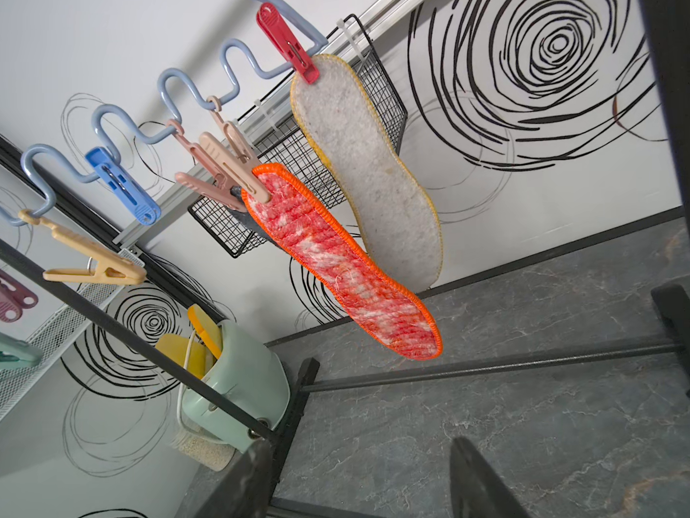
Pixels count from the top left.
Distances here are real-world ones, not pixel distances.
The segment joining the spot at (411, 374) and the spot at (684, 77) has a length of 46 cm.
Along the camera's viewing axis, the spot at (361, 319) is 30 cm out.
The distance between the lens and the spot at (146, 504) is 71 cm.
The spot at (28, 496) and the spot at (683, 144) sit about 93 cm from each other.
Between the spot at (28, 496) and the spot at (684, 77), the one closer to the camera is the spot at (684, 77).
